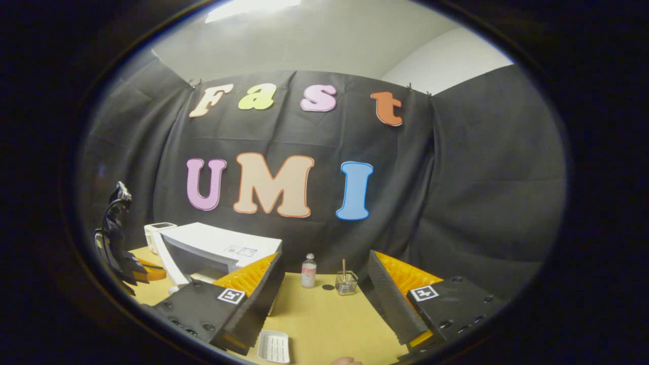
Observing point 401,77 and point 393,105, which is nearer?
point 393,105

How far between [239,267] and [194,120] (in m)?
0.984

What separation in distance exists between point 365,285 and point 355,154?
87.2 cm

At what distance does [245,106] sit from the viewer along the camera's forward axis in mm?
742

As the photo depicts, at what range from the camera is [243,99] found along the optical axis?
741mm

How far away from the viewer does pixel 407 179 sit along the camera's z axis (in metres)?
0.790

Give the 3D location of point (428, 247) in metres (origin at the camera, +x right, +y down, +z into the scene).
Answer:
(0.575, 0.380, 0.710)

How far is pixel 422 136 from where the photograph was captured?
0.803 metres

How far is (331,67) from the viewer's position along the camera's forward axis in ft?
4.895

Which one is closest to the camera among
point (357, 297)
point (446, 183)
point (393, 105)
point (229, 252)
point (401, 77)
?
point (229, 252)

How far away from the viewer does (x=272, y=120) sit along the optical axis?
0.753 meters

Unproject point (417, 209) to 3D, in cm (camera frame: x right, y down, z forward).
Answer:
(52.2, 14.8, 80.9)

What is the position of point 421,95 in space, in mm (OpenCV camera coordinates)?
(697, -745, 843)

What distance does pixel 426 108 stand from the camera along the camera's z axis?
83.7 cm

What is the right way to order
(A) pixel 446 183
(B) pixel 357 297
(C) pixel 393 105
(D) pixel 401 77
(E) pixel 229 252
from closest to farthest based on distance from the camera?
(E) pixel 229 252 → (B) pixel 357 297 → (A) pixel 446 183 → (C) pixel 393 105 → (D) pixel 401 77

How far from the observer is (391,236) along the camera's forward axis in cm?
81.6

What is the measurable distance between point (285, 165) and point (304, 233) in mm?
380

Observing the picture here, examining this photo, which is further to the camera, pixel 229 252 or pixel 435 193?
pixel 435 193

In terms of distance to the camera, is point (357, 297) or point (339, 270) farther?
point (339, 270)

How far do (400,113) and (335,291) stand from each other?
1.162 metres

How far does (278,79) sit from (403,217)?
120.1 cm

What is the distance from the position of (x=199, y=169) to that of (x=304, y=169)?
22.98 inches

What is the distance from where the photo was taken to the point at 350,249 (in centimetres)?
77.5
